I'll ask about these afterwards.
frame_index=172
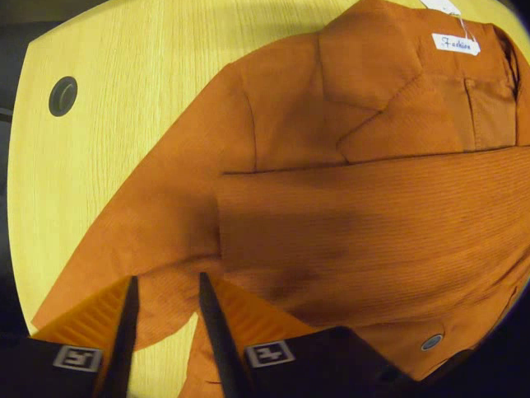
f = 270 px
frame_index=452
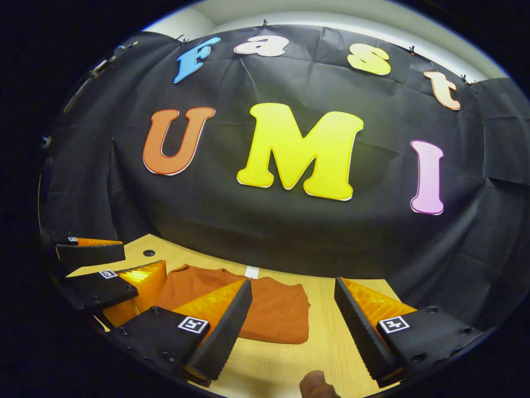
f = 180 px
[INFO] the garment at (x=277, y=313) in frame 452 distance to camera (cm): 41.1
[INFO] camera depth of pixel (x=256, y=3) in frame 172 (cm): 17.7
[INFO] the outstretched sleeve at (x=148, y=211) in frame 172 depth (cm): 19.3
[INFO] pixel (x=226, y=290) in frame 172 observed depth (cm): 13.3
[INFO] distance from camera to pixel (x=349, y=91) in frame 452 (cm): 47.1
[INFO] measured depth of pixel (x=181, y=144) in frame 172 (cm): 18.8
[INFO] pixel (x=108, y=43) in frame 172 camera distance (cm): 19.9
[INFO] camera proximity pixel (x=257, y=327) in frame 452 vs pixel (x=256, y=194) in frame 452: pixel (x=257, y=327) in frame 452
